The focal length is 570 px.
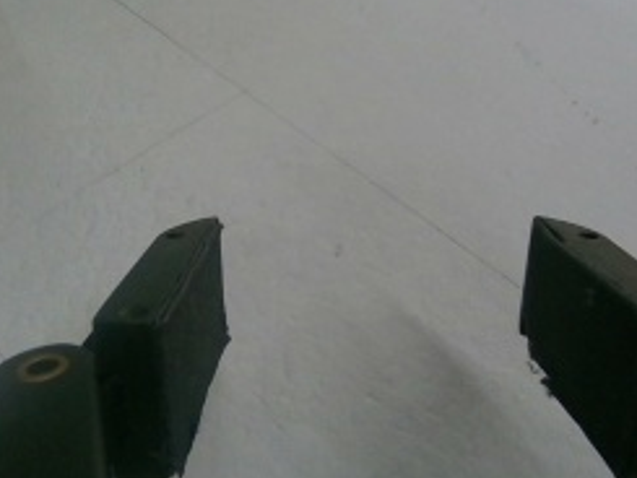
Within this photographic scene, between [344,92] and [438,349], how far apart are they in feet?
0.281

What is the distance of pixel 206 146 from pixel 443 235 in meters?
0.068

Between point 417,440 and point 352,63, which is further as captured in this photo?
point 352,63

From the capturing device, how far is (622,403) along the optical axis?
72 mm

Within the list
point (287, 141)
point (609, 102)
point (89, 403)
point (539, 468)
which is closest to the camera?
point (89, 403)

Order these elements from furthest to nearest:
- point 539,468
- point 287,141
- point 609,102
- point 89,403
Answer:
point 609,102 → point 287,141 → point 539,468 → point 89,403

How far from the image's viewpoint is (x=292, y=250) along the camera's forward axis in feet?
0.449

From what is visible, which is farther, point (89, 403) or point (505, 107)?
point (505, 107)

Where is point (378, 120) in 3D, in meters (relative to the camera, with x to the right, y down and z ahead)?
(0.018, -0.035, 0.166)

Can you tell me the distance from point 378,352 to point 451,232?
0.128 ft

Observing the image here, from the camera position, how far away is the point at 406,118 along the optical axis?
6.58 inches

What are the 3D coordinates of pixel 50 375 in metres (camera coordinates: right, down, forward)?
(-0.030, 0.015, 0.064)

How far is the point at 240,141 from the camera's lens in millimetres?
156

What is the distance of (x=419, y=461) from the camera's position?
0.363 ft

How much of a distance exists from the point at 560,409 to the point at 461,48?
123mm

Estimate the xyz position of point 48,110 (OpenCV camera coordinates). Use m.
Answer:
(-0.076, -0.036, 0.158)

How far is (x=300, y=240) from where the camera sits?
0.139 metres

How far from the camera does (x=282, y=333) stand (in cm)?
12.4

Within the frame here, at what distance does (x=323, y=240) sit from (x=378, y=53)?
7.8 cm

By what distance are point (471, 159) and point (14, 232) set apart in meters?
0.120

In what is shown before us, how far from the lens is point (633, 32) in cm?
20.4

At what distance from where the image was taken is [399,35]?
191mm

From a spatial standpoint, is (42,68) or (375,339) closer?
(375,339)
